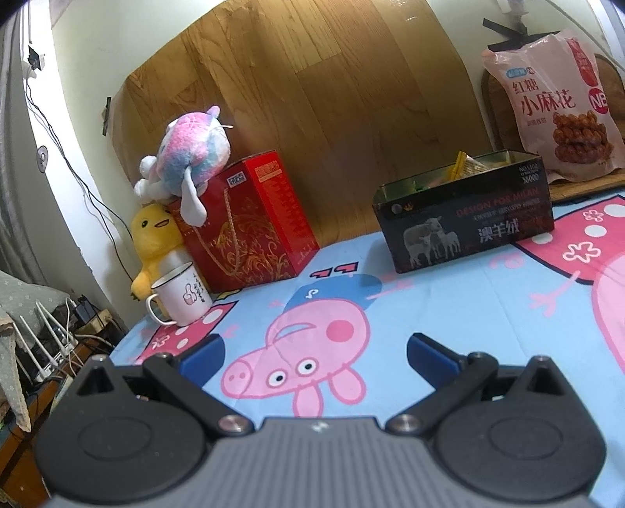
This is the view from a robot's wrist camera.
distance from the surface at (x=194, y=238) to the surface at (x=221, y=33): 406 mm
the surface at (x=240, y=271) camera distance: 487 mm
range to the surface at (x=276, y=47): 393 mm
